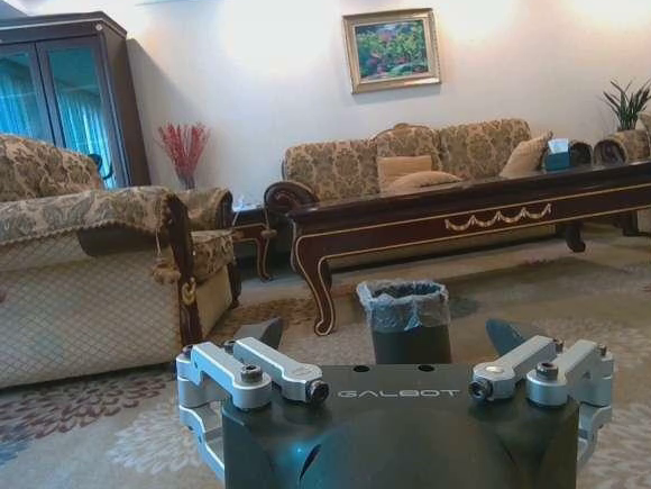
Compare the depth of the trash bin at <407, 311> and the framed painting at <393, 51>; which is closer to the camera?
the trash bin
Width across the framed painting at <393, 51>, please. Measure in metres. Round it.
about 0.77 metres
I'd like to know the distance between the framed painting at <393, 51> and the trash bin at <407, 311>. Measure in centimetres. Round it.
about 322 centimetres
